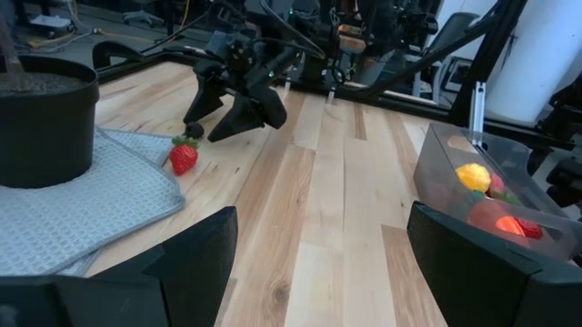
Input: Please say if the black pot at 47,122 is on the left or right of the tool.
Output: Left
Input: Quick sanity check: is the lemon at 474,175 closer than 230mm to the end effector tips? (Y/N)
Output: N
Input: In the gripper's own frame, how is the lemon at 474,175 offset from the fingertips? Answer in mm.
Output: Right: 228mm, then down: 89mm, then forward: 265mm
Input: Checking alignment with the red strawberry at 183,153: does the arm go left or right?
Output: Left
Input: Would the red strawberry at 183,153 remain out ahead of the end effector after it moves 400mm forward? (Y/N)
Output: N
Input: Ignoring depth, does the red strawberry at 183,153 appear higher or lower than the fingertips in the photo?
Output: Higher
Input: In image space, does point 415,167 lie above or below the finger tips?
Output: Above
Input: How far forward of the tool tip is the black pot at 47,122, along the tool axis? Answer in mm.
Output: 157mm
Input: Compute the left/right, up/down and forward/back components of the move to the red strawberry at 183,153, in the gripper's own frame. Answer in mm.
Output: Left: 145mm, then down: 52mm, then forward: 242mm
